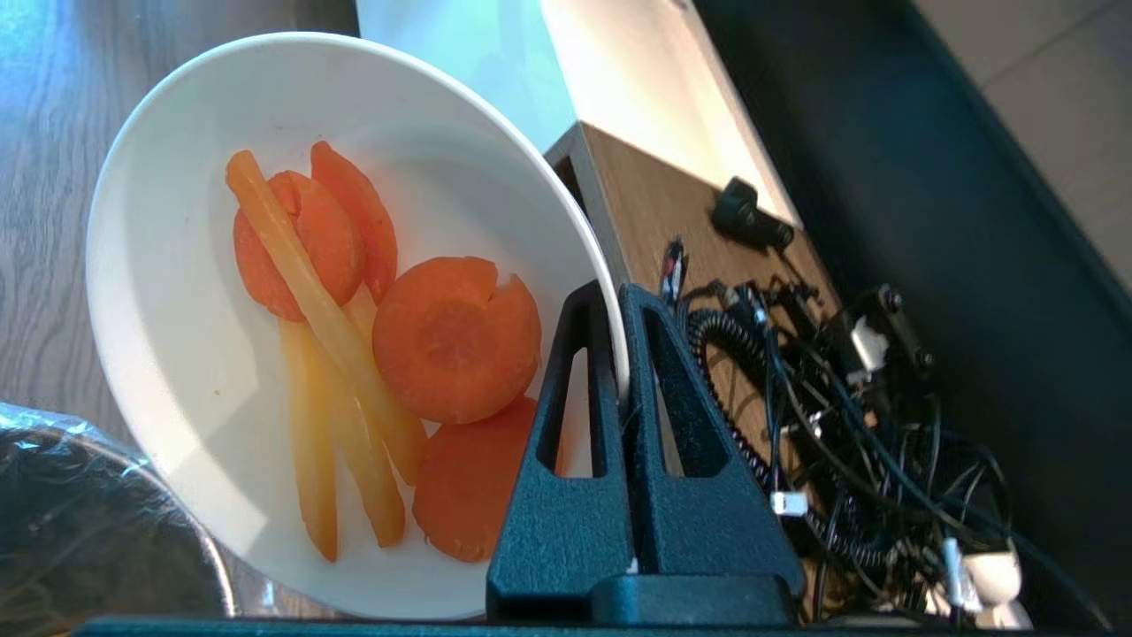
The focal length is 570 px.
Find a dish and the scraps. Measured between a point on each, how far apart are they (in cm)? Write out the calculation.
Dish: pixel (178, 354), depth ≈ 14.5 cm
Scraps: pixel (451, 340), depth ≈ 14.6 cm
Gap in the image plane ≈ 7.0 cm
Depth gap = 14.6 - 14.5 = 0.1 cm
Total distance = √(gap in the image plane² + depth gap²) = √(7.0² + 0.1²) = 7.0 cm
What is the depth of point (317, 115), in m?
0.125
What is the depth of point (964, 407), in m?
0.592
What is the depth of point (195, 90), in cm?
11.2
